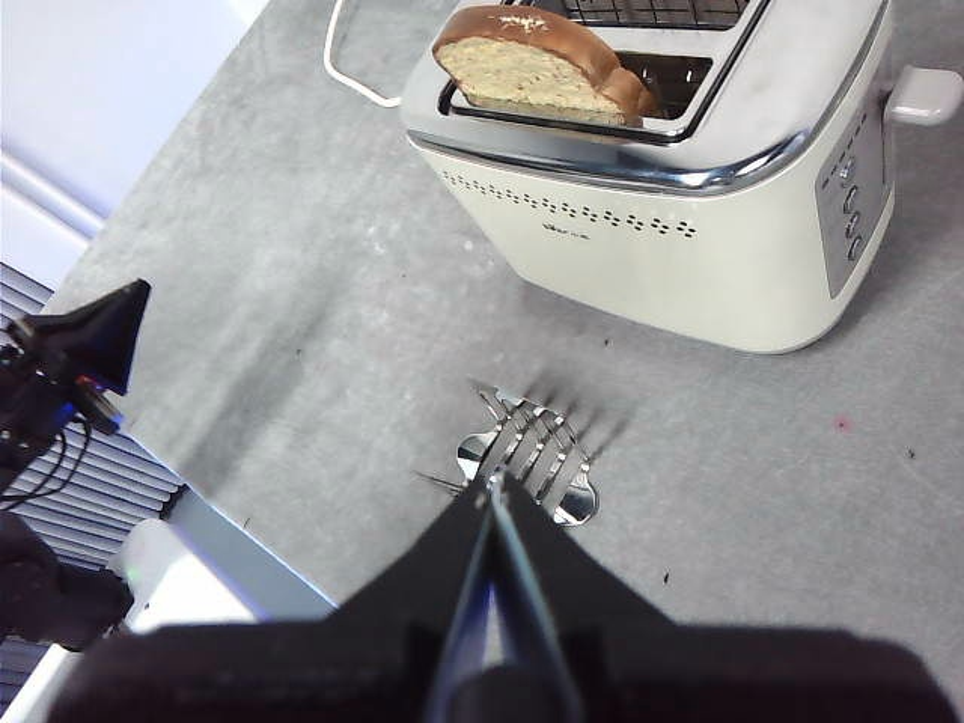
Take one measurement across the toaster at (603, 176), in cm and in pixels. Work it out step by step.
True span ≈ 25.1 cm
Edge pixels: (439, 176), (893, 176)
Span in the image = 893 - 439 = 454 px
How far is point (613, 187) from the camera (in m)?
0.32
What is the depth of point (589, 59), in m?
0.30
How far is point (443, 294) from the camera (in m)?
0.58
